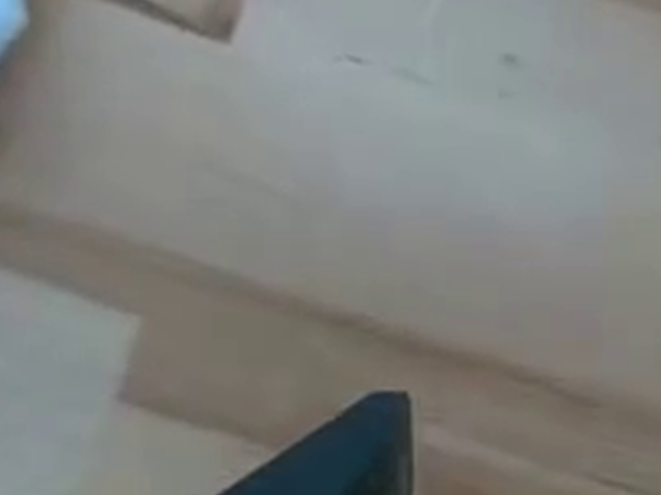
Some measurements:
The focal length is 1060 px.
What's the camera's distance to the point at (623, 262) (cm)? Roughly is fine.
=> That's 15 centimeters.
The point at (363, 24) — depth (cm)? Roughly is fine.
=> I'd estimate 16 centimeters.
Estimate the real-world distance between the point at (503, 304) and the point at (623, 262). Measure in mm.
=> They're about 19 millimeters apart.
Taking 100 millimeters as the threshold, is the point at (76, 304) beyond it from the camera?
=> yes
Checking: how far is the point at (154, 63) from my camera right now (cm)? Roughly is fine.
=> 17 centimeters, roughly.
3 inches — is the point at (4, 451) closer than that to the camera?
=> no
